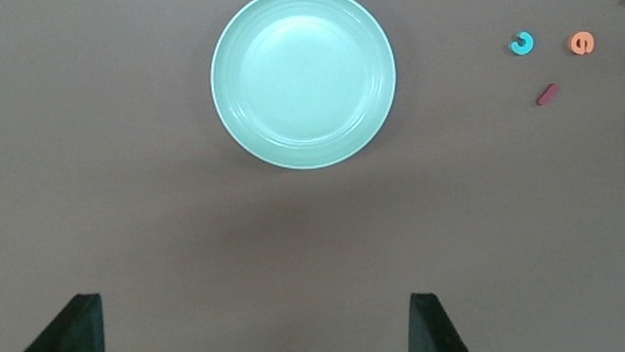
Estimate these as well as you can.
Operator: Is the green plate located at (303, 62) beyond where the jaws end up after a 180 millimeters advance along their pointing direction?
Robot: yes
Operator: which direction should the robot hand go, and how much, to face the green plate straight on
Robot: 23 millimeters right and 77 millimeters up
